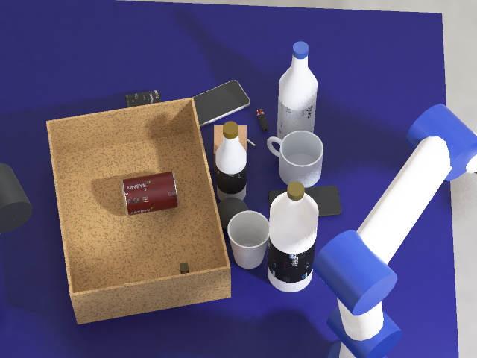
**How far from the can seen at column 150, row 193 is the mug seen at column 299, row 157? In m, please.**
Roughly 0.33 meters

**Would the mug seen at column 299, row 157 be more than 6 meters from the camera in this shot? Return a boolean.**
False

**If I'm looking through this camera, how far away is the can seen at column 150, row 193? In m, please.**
Roughly 2.37 meters

